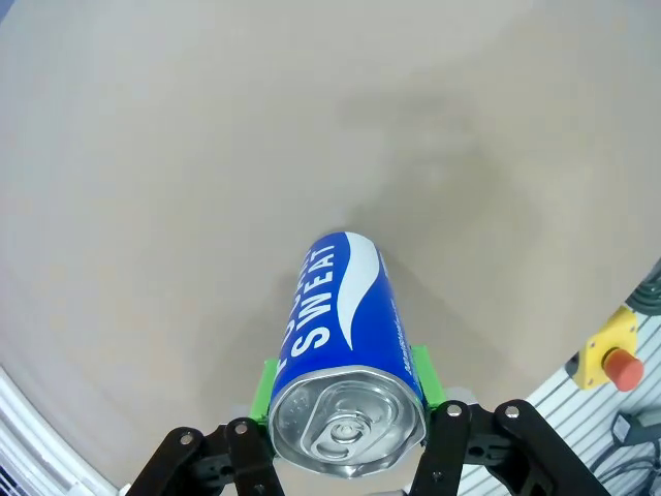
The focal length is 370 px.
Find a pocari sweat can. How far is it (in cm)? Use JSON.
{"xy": [345, 412], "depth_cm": 10.8}
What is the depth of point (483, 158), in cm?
21.6
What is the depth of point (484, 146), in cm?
21.4
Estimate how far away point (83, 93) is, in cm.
22.0
